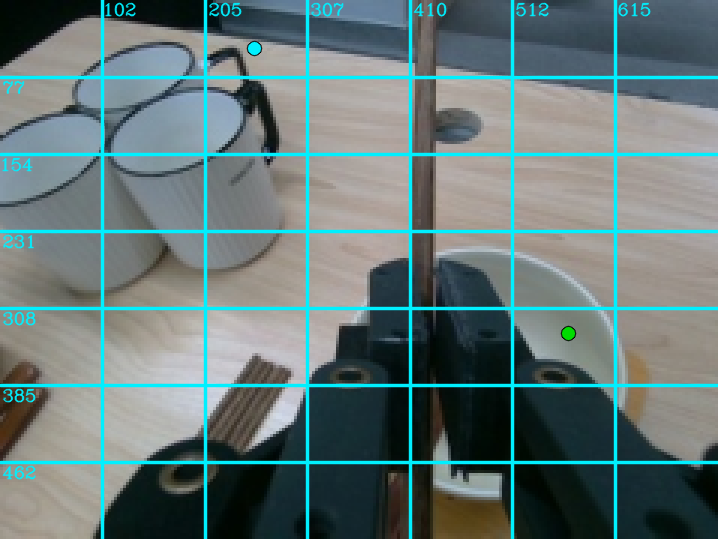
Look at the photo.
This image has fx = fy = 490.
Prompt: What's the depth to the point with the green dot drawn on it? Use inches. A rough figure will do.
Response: Approx. 9 inches.

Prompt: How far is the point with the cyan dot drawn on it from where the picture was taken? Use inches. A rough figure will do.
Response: Approx. 22 inches.

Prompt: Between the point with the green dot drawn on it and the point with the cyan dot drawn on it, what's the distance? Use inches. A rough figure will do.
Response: Approx. 19 inches.

